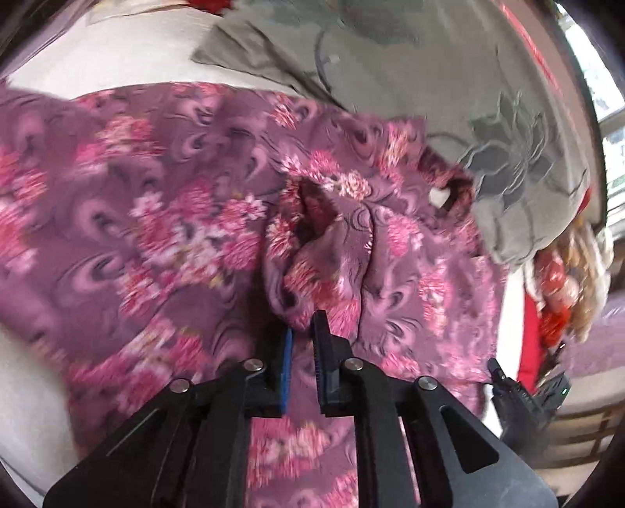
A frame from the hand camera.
Q: the spot at pixel 336,85 further than 30 centimetres from cam
A: No
Q: depth from camera for the spot at pixel 374,368
(Unit: centimetres) Round it. Spell it out.
A: Eight centimetres
Q: Can the camera see the garment right now?
A: Yes
